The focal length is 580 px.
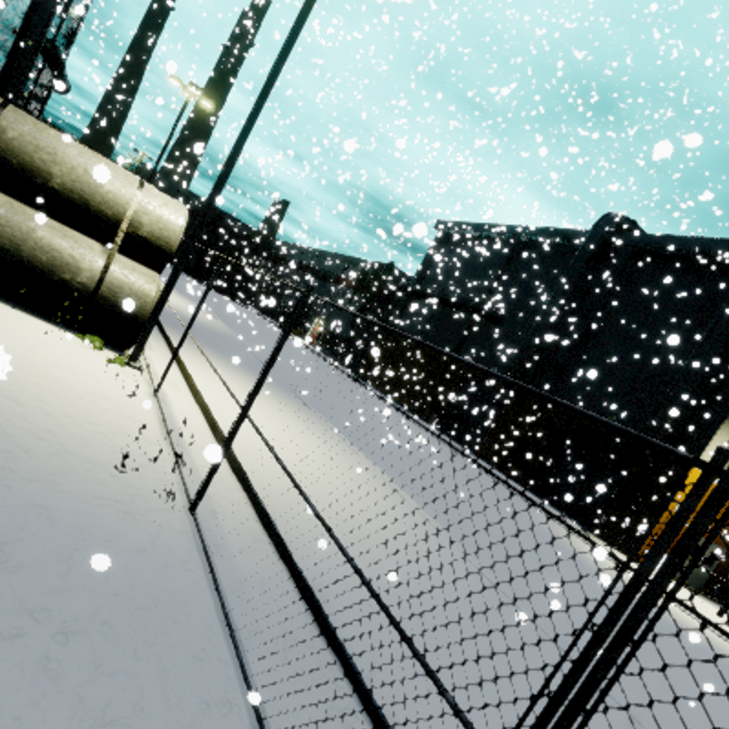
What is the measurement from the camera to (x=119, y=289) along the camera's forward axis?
12.5 m

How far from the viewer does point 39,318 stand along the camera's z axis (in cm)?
1194

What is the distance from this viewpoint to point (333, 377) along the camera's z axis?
42.1m

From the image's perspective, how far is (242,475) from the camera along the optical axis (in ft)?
29.9

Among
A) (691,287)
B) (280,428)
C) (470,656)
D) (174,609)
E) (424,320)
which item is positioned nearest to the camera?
(174,609)

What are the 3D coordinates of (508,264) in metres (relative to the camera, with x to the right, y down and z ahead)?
(10.20, -7.13, 45.20)

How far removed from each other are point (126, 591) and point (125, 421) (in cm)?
458

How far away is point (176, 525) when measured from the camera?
6.32 metres

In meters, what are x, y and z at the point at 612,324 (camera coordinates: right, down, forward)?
(13.81, -2.07, 35.49)

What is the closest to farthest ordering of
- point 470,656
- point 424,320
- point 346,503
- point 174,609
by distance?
point 174,609
point 470,656
point 346,503
point 424,320

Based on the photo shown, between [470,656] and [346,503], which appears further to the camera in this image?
[346,503]

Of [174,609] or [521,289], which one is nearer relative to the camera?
[174,609]

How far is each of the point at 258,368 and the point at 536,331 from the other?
67.5ft

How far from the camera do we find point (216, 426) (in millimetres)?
11033

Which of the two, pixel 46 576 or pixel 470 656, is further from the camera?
pixel 470 656

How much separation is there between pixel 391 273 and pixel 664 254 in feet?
89.2

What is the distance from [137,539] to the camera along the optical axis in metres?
5.55

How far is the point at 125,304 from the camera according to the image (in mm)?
5770

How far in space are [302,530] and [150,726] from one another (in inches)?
178

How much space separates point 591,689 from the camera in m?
2.42

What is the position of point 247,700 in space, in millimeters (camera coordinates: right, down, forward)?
(-903, 2568, 4190)

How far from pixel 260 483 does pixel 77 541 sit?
4.10 meters

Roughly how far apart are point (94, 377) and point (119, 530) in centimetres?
540
